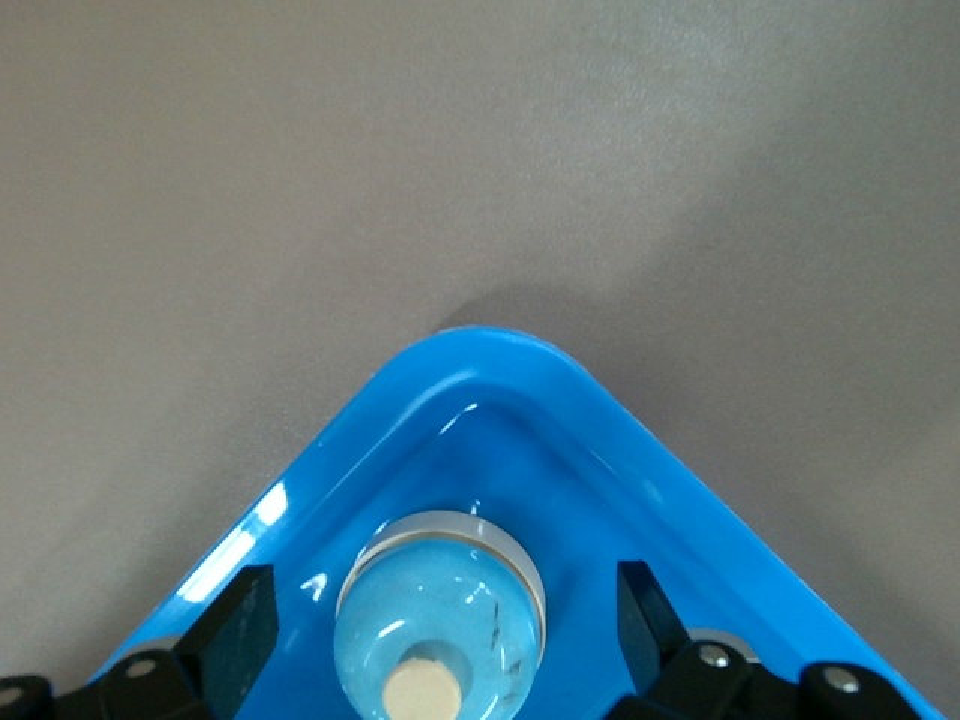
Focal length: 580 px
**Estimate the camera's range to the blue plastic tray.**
7.0 inches.

